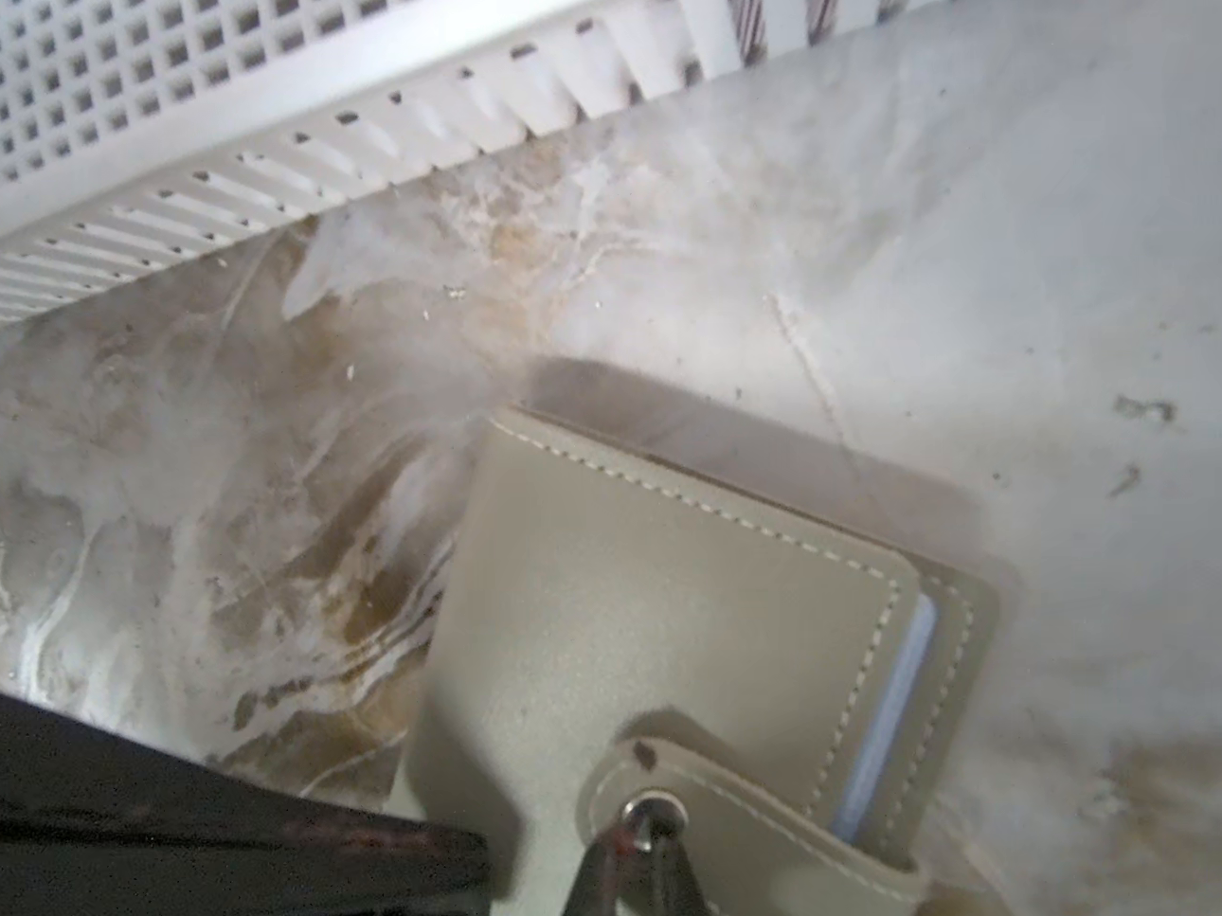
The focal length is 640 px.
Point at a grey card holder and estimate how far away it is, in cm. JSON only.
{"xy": [675, 641], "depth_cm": 9.4}
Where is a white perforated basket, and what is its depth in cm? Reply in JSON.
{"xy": [385, 61], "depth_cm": 7.5}
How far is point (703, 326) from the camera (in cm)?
10.6
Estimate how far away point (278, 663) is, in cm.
13.8
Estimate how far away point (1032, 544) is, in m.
0.093
